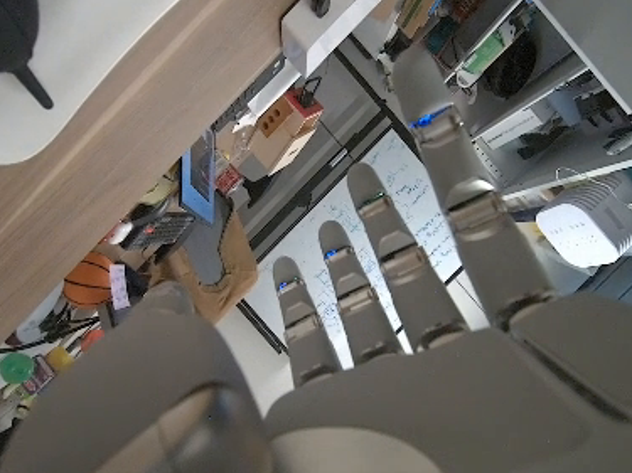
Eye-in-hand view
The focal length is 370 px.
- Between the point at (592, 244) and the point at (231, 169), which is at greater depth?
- the point at (592, 244)
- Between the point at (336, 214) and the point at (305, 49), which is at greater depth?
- the point at (336, 214)
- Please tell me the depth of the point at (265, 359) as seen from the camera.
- about 2.1 m
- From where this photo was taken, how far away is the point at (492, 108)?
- about 2.0 m
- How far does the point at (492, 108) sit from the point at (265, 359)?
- about 1.7 m
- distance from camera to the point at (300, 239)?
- about 2.0 m
